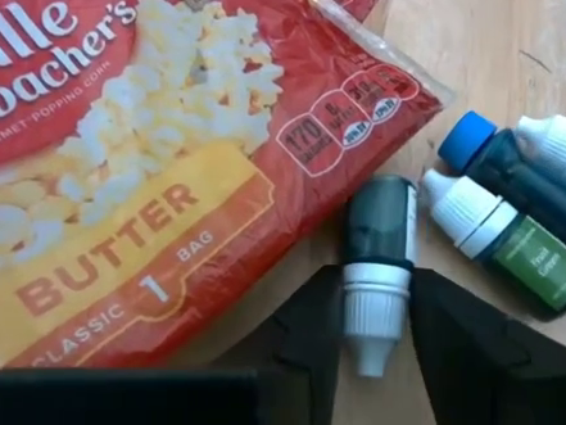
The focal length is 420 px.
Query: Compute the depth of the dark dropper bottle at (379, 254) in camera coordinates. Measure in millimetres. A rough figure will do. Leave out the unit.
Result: 96
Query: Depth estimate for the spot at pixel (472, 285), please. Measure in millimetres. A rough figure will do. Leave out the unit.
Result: 109
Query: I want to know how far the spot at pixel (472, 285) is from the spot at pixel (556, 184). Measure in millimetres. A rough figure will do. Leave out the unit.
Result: 35
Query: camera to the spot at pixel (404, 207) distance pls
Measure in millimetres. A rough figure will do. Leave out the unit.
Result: 102
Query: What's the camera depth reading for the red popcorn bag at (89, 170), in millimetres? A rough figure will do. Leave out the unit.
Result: 93
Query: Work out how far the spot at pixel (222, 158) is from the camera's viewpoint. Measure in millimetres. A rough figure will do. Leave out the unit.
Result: 94
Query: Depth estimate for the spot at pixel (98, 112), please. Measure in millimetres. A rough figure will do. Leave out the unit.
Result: 98
